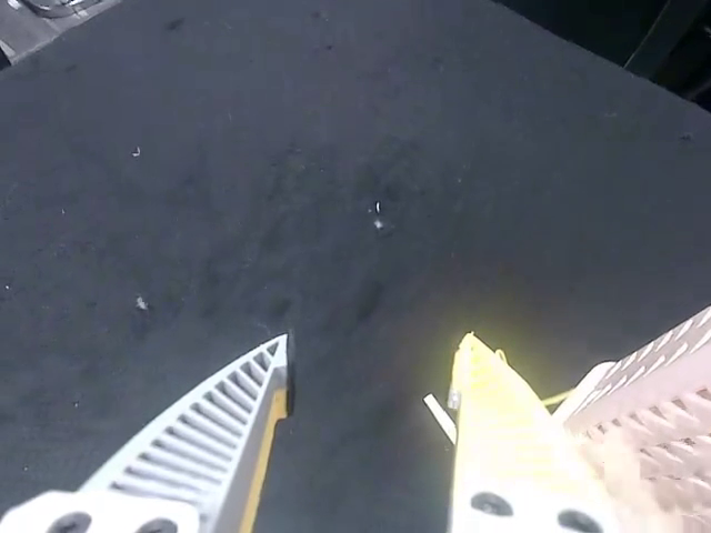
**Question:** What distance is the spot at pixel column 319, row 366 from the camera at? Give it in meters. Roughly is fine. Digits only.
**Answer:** 0.30

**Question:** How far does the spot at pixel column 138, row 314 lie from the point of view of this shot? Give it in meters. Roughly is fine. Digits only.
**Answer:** 0.32

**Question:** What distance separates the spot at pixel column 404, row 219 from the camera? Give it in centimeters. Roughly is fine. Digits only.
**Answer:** 35

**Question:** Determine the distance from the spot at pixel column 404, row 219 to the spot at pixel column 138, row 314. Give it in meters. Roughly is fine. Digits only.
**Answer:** 0.19

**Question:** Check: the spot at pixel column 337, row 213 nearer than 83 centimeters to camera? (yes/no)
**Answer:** Yes

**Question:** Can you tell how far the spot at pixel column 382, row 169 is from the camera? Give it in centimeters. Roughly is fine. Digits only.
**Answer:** 37

